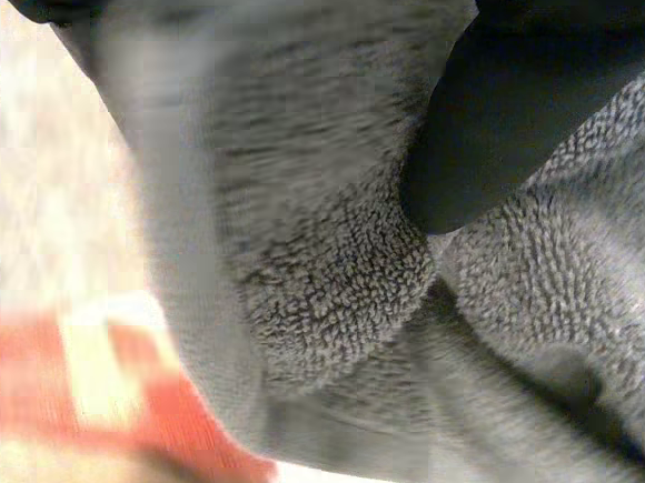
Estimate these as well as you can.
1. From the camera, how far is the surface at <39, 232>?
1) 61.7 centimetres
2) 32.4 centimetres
1)
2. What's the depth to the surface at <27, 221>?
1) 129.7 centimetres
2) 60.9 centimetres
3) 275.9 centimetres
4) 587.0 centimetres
2)
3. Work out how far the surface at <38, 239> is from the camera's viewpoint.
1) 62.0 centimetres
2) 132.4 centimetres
1)
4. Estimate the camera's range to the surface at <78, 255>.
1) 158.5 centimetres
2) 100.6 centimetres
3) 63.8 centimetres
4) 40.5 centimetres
3)
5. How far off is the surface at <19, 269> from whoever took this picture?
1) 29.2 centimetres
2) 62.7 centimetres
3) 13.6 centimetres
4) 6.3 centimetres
2)
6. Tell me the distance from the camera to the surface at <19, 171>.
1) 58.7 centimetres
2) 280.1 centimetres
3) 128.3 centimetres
1)
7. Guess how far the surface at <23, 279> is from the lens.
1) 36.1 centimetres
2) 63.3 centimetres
2)
